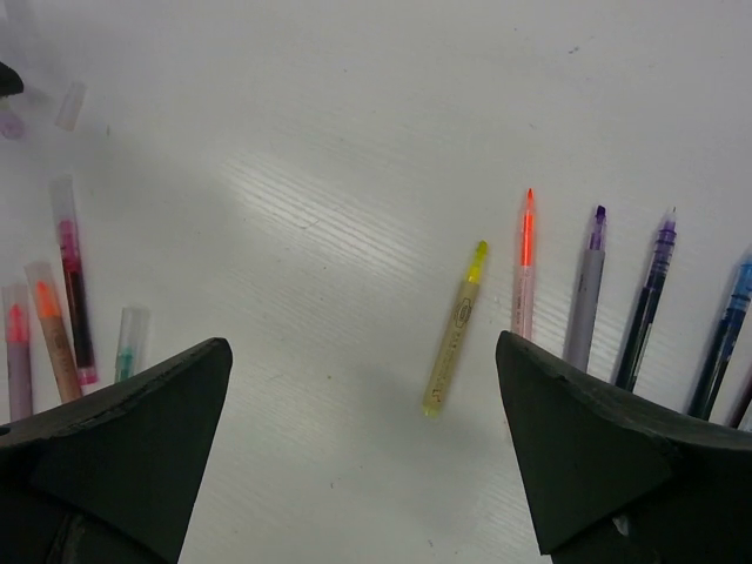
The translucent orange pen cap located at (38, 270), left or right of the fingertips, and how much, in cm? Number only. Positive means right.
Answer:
-22.7
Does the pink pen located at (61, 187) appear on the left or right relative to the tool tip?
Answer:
left
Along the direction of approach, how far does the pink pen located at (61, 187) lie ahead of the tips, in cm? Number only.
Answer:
17.4
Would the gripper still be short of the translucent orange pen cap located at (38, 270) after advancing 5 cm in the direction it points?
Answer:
Yes
